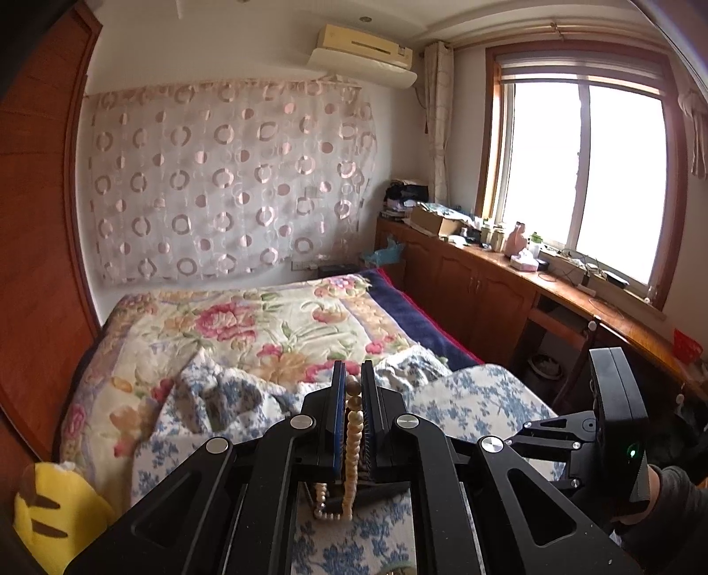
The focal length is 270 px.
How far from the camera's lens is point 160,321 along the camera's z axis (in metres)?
0.970

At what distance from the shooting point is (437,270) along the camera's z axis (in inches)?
69.56

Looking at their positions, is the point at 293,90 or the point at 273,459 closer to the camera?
the point at 273,459

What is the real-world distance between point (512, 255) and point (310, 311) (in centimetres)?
112.5

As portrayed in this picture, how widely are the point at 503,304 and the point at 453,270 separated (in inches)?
16.44

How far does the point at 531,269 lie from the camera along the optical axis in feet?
4.211

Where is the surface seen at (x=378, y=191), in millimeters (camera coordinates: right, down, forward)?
(208, -938, 2190)

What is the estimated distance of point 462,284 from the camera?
1594mm

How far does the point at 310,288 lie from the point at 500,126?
1.828 metres

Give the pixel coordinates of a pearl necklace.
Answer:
[354, 437]

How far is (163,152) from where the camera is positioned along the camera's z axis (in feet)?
4.287

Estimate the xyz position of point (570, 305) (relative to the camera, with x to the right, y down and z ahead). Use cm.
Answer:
(100.6, 2.0, 97.1)

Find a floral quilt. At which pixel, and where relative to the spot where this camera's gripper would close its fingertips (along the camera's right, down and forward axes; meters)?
[264, 317], offset (-0.385, 0.038, 1.008)

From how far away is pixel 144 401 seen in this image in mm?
593

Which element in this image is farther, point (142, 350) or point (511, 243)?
point (511, 243)

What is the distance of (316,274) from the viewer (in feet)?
7.406

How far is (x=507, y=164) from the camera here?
162.0 cm

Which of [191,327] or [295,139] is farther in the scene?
[295,139]

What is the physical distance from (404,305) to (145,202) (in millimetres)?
1846
